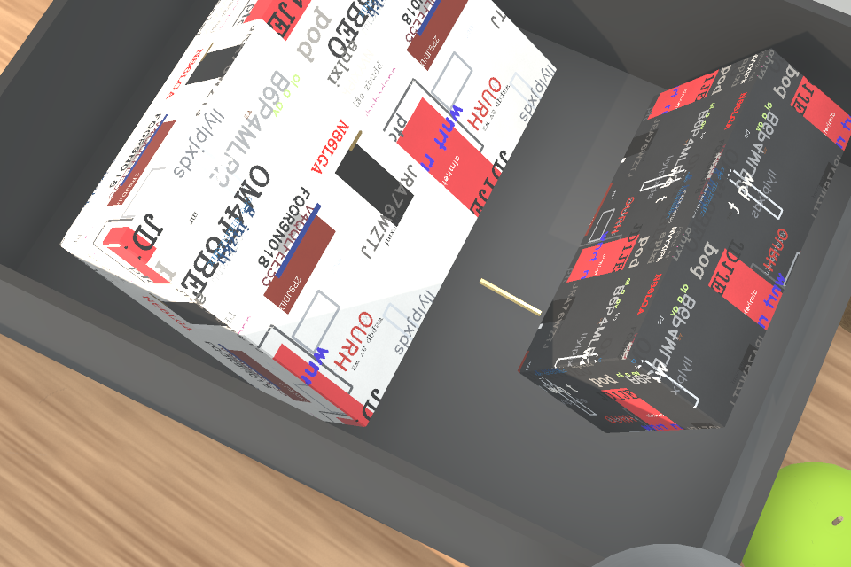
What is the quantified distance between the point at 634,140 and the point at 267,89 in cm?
21.4

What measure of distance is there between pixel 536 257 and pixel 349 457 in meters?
0.197

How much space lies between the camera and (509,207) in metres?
0.759

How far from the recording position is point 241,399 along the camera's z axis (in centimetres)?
59.9

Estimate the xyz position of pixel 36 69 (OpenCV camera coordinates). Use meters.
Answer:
(-0.189, -0.104, 0.673)

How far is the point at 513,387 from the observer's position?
0.720 metres

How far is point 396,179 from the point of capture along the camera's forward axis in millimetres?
675

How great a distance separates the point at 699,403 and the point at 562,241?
158 millimetres

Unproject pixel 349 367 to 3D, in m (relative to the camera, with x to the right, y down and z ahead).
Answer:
(-0.036, 0.040, 0.658)

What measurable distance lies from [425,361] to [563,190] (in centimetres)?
12.6

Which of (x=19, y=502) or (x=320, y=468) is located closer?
(x=320, y=468)

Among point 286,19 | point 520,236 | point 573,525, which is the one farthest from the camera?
point 520,236

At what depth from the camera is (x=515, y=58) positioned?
2.367 ft

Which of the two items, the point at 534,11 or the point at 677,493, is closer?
the point at 677,493

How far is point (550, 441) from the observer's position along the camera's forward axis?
70.9cm

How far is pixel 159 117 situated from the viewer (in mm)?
643

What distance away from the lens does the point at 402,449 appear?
707 millimetres
